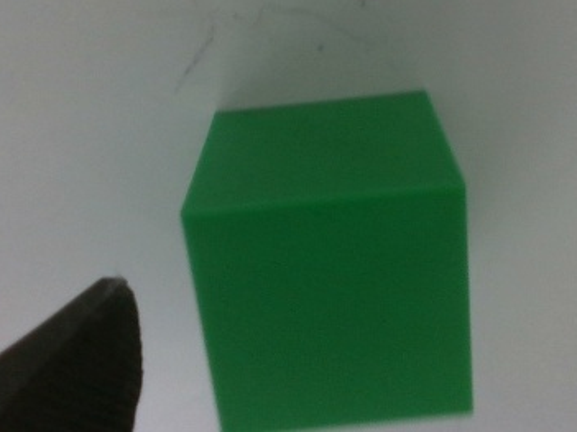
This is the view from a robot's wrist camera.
left-right and up-down from the gripper axis to the small matte bright-green cube at (327, 258):
Left by 6 mm / up by 9 mm
forward gap from the fingertips along the approach axis to the small matte bright-green cube at (327, 258):
10 mm
